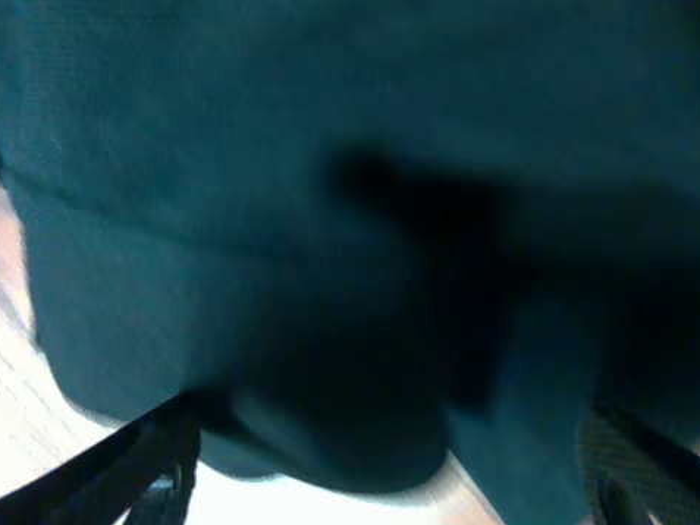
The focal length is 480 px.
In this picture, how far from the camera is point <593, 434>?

85 mm

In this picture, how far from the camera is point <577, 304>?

120 mm

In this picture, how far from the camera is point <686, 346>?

116 mm

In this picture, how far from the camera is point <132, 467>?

75 mm

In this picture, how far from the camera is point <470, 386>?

131 mm

